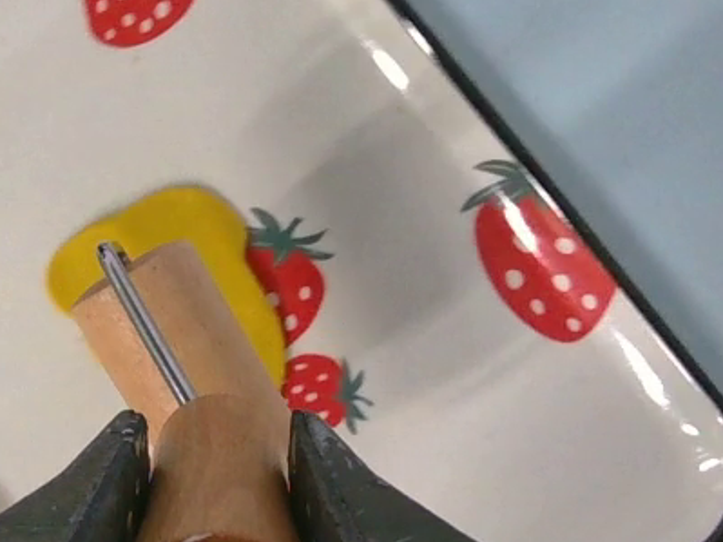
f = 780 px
<question>How far into the scene is the wooden roller seen at (x=216, y=425), counting from the camera?
[A] 2.9 inches
[B] 5.3 inches</question>
<answer>[B] 5.3 inches</answer>
<question>Depth of the point at (x=327, y=292) from the viewer?
[A] 5.9 inches
[B] 12.5 inches
[C] 26.3 inches</question>
<answer>[B] 12.5 inches</answer>
<question>I want to know how far the point at (x=49, y=91) is from the camera.
[A] 11.8 inches
[B] 22.6 inches</question>
<answer>[A] 11.8 inches</answer>
<question>Tell me the distance between the camera and the point at (x=95, y=232).
[A] 11.8 inches
[B] 76.6 inches
[C] 41.0 inches
[D] 22.0 inches</question>
<answer>[A] 11.8 inches</answer>
<question>Not the pixel distance, the real one: how far is the point at (x=588, y=258) from the wooden roller seen at (x=216, y=425)?
[A] 18.4 inches
[B] 9.0 inches</question>
<answer>[B] 9.0 inches</answer>
<question>is the point at (x=332, y=539) nearer to camera compared to the point at (x=528, y=271)
[A] Yes
[B] No</question>
<answer>[A] Yes</answer>
<question>please estimate depth for the point at (x=127, y=53)
[A] 12.1 inches
[B] 24.7 inches</question>
<answer>[A] 12.1 inches</answer>
<question>Find the distance between the point at (x=588, y=258) and the camera.
[A] 13.0 inches
[B] 24.3 inches</question>
<answer>[A] 13.0 inches</answer>
